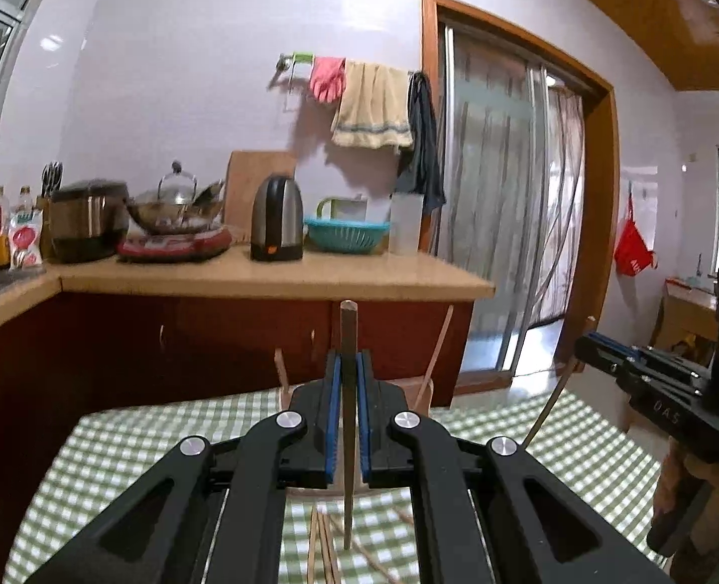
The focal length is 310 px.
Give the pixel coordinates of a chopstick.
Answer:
[348,462]

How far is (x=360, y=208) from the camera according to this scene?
1.014 m

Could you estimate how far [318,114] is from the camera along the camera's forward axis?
106.3 cm

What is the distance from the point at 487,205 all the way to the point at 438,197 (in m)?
0.576

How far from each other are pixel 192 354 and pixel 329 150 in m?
0.890

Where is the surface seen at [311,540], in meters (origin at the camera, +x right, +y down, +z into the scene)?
(-0.052, 0.286, 0.267)

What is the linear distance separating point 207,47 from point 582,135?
2.354 meters

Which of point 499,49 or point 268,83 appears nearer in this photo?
point 268,83

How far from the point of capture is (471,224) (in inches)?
62.60

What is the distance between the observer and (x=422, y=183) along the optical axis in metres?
1.122

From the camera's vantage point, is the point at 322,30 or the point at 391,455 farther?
the point at 322,30

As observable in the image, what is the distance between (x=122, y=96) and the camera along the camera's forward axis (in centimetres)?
82.9

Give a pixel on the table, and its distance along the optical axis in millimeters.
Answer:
(114, 442), 330 millimeters

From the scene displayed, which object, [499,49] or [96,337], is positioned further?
[499,49]

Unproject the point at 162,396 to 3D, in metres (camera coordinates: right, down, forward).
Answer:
(-0.515, 0.279, 0.662)

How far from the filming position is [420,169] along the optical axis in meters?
1.106

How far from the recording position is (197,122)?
963 millimetres

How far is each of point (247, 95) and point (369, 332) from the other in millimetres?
1013

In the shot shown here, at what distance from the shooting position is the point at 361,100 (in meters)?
0.999
